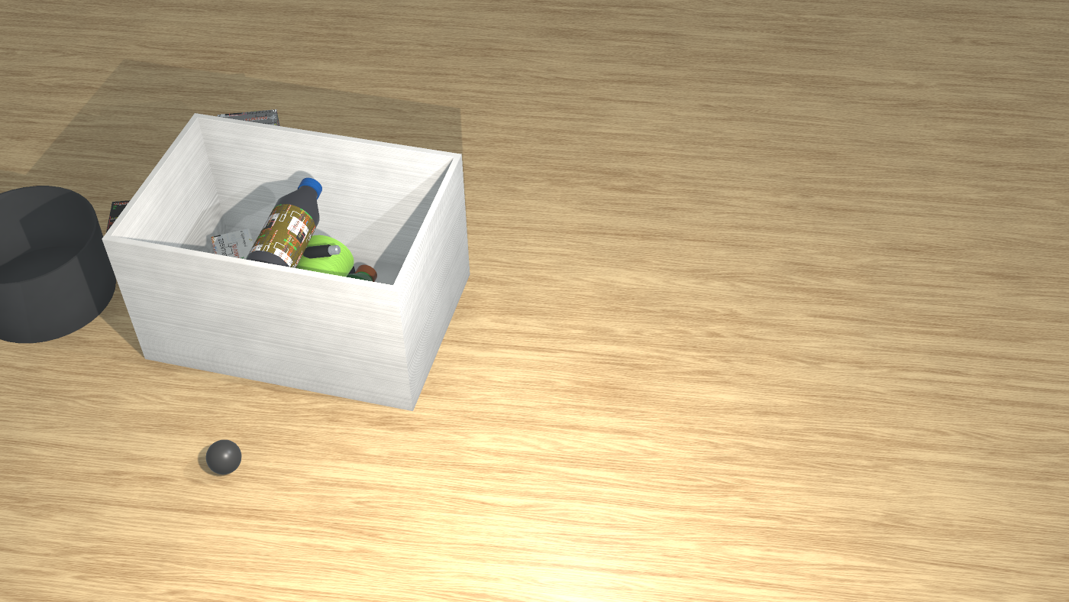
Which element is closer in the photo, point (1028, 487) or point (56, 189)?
point (1028, 487)

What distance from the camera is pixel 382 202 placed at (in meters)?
1.679

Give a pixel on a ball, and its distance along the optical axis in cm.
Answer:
(224, 457), 147.6 cm

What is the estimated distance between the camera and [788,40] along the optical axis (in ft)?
7.062

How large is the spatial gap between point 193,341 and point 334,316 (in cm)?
23.1

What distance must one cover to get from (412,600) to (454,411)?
10.90 inches

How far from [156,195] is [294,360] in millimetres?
281

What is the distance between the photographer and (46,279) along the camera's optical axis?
159.5 centimetres

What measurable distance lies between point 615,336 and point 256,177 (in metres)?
0.549

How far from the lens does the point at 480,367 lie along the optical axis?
1624 millimetres

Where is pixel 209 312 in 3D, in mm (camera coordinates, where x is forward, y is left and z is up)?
(1532, 409, -14)

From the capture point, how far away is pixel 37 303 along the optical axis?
1.614m

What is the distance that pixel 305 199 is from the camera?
5.138 feet

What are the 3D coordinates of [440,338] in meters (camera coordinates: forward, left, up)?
(1.648, 0.127, -0.051)

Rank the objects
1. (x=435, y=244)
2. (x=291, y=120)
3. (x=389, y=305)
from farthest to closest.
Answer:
(x=291, y=120) → (x=435, y=244) → (x=389, y=305)

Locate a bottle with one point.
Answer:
[289,227]

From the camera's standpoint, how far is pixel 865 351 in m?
1.636

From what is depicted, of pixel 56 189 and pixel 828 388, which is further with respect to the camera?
pixel 56 189

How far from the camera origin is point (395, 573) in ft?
4.605
